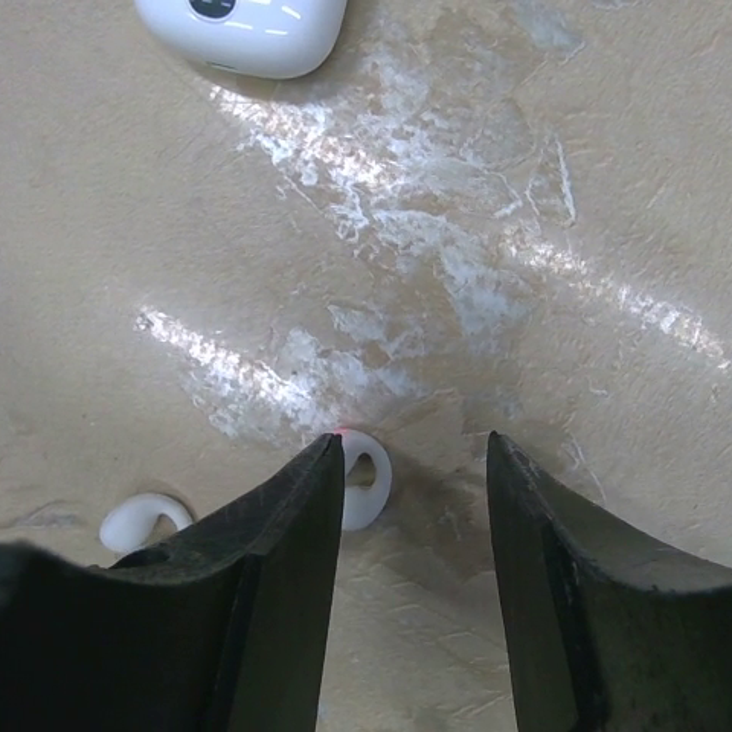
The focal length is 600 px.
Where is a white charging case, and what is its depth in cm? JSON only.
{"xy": [273, 38], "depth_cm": 14.2}
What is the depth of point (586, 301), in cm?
15.8
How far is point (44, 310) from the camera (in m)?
0.179
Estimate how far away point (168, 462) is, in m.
0.179
